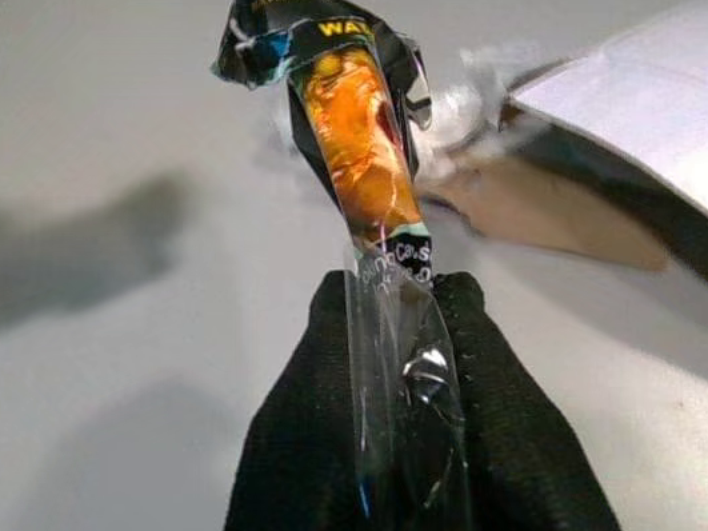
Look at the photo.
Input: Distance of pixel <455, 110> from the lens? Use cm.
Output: 27.2 cm
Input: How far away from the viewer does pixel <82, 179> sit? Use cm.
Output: 28.2 cm
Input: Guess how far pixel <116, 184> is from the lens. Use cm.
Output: 27.7 cm
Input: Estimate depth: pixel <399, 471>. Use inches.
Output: 2.5 in
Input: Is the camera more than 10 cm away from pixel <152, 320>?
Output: yes
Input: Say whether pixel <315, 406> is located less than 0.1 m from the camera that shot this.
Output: yes
